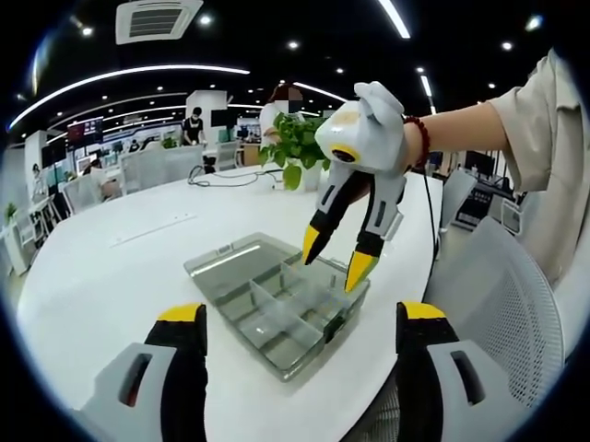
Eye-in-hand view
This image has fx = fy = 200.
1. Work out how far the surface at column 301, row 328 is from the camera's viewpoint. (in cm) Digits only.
17.5
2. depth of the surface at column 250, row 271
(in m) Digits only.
0.273
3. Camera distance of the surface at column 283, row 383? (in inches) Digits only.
5.7
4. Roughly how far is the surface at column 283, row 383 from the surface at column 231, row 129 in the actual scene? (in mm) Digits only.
4168
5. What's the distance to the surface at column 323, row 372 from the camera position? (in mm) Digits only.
159
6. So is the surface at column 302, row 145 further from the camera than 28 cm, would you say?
Yes.
